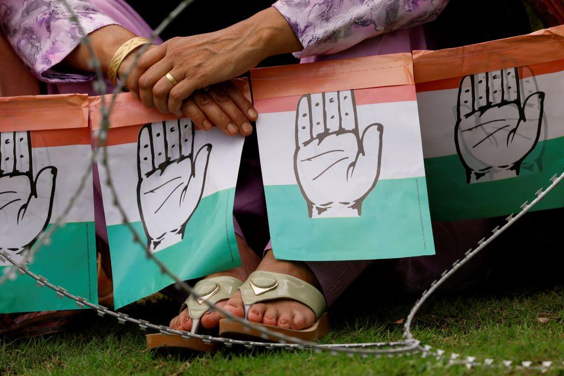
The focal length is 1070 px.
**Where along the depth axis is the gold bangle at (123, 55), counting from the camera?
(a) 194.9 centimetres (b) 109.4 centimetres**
b

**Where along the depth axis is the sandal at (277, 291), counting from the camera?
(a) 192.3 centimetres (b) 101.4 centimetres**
b

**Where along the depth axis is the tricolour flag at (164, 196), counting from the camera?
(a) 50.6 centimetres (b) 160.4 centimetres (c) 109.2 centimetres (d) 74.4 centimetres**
c

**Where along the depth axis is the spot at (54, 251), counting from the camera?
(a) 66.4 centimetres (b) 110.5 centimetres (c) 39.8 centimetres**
b

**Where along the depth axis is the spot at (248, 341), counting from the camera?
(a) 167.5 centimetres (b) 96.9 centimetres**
b

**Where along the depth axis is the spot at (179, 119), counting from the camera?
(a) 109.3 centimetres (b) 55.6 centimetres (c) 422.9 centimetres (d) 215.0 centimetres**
a

